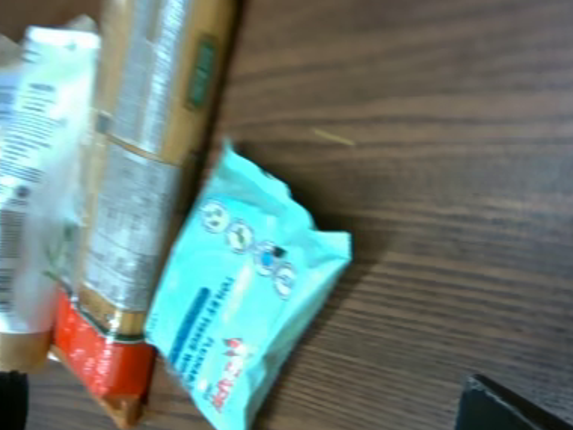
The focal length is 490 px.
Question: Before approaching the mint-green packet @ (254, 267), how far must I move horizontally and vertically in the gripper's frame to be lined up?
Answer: 6 mm right and 29 mm down

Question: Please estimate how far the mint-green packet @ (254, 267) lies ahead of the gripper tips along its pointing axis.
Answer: around 101 mm

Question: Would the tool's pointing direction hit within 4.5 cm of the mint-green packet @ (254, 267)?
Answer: yes

